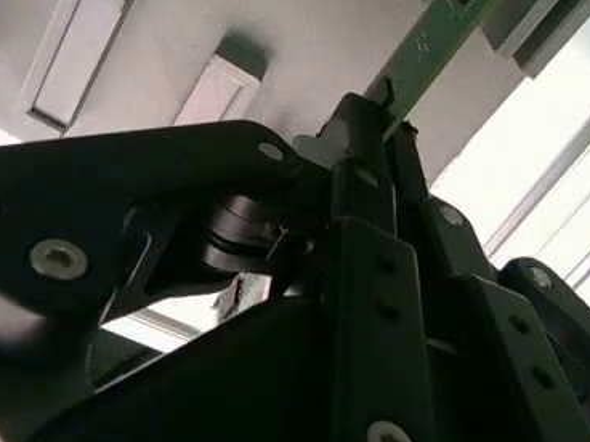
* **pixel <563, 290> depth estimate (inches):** 4.6
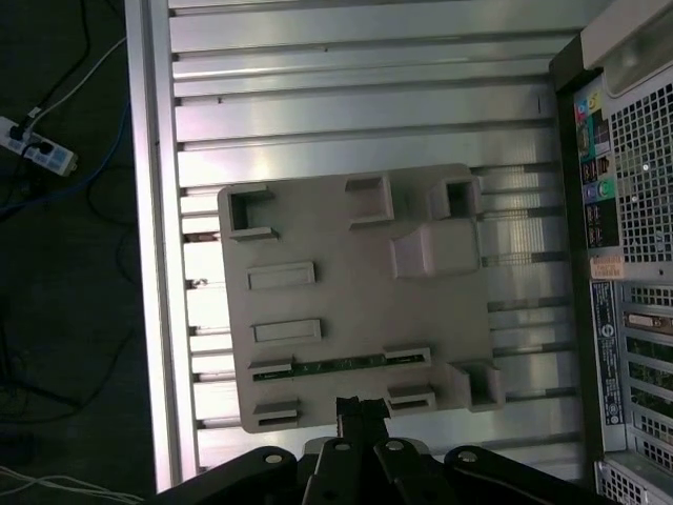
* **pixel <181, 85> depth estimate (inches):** 14.1
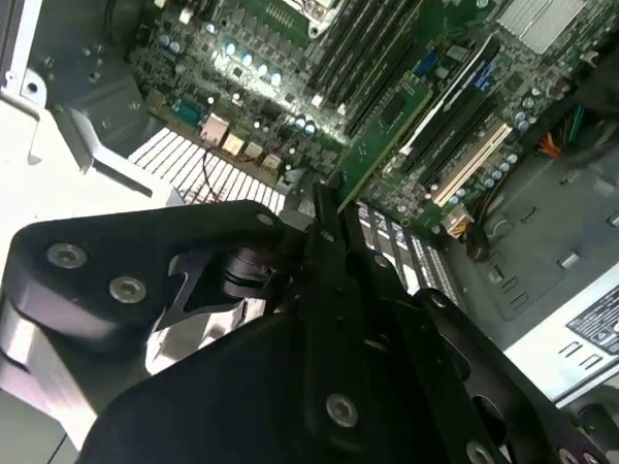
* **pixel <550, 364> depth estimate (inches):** 10.9
